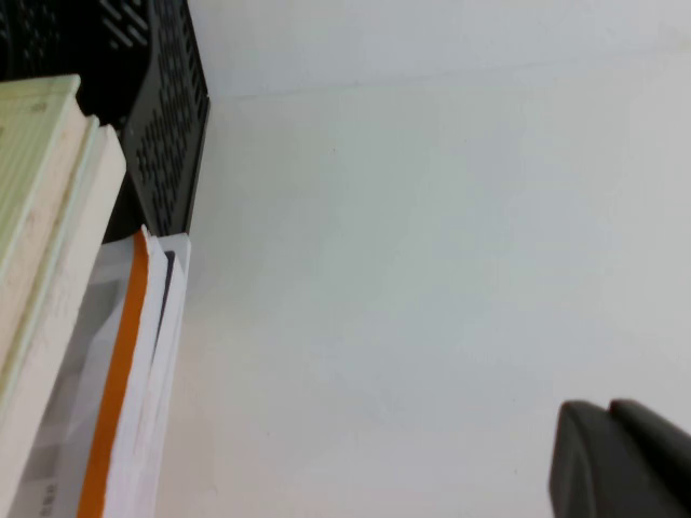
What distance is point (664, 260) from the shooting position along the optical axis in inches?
16.00

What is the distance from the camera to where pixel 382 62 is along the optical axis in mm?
590

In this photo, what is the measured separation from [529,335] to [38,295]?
26.8 centimetres

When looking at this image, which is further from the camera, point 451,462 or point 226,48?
point 226,48

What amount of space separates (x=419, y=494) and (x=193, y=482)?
11.3cm

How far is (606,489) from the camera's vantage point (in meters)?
0.09

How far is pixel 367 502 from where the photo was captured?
316 mm

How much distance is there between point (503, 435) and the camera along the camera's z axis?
33.3 centimetres

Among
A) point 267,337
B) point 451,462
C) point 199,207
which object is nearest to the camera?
point 451,462

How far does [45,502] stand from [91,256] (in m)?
0.10

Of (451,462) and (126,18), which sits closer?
(451,462)

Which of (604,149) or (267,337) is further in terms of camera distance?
(604,149)

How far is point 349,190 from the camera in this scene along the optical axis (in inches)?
19.18

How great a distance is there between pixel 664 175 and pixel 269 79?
0.34 m

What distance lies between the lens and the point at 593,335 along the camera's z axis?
1.217 feet

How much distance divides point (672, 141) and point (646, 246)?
0.12m

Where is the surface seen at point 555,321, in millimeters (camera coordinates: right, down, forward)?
(124, 28, 381)

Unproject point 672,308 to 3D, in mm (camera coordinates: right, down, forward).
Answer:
(189, 20, 379)

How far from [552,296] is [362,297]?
4.51 inches

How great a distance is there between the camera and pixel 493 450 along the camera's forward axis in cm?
32.8

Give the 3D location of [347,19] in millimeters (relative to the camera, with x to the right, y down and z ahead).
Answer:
(4, -217, 564)

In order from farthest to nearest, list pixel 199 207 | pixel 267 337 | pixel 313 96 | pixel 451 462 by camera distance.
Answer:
pixel 313 96, pixel 199 207, pixel 267 337, pixel 451 462

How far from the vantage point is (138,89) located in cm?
37.9
